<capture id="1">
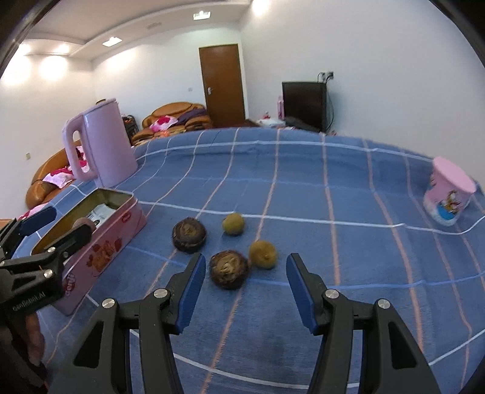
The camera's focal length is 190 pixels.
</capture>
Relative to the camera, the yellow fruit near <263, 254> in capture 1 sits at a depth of 16.7 cm.
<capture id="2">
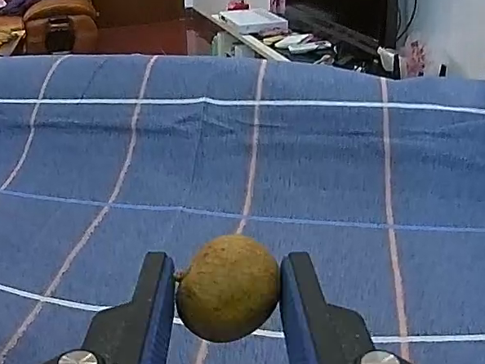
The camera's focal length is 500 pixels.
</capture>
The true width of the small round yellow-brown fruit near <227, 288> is 2.7 cm.
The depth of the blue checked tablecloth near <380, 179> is 31.4 cm.
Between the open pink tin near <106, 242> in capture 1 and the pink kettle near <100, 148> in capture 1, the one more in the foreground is the open pink tin.
